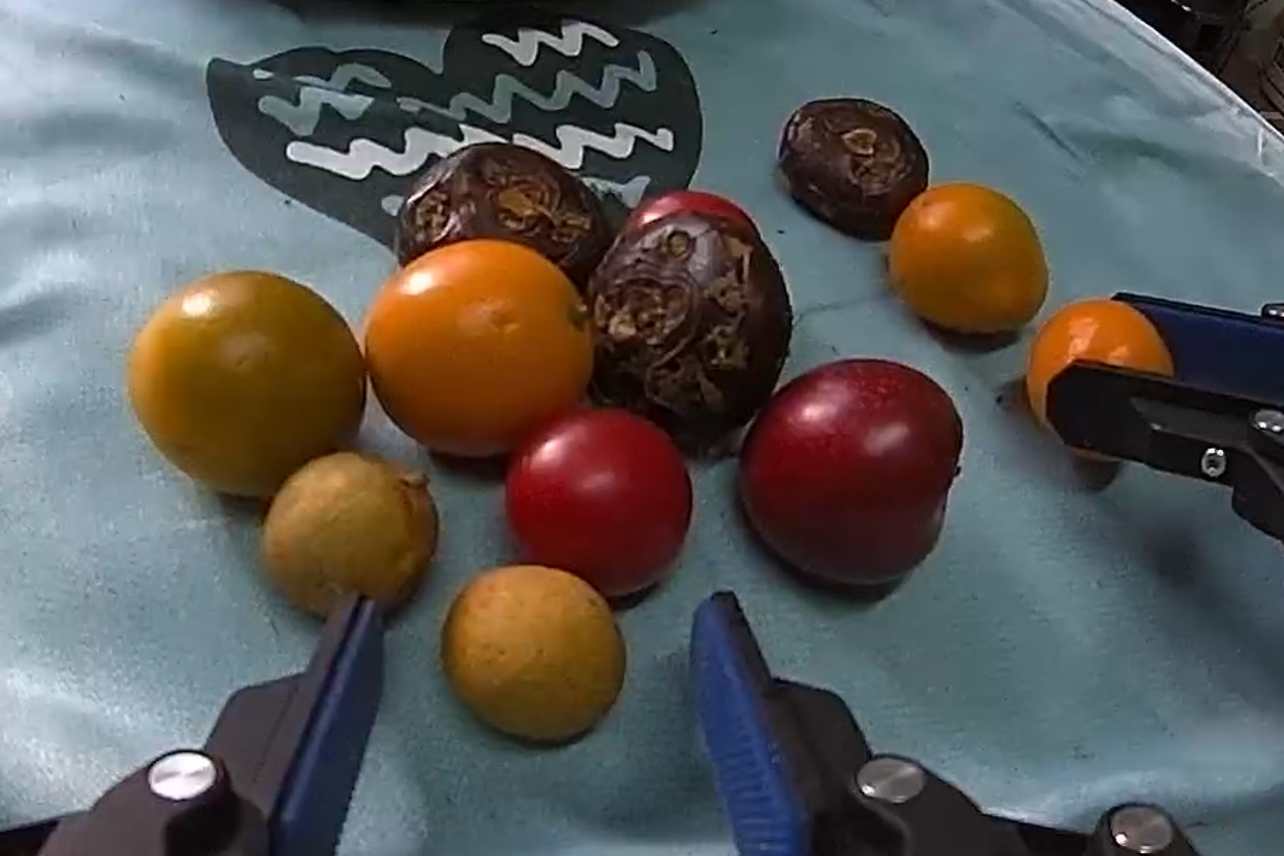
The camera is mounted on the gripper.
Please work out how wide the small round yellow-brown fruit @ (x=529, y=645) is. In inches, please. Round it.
I'd put it at 1 in.
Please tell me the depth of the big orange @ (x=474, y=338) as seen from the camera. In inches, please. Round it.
Depth: 6 in.
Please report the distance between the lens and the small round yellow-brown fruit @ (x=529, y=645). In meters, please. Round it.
Close to 0.12 m.
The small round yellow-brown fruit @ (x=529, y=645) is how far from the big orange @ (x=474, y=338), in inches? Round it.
That's roughly 2 in.
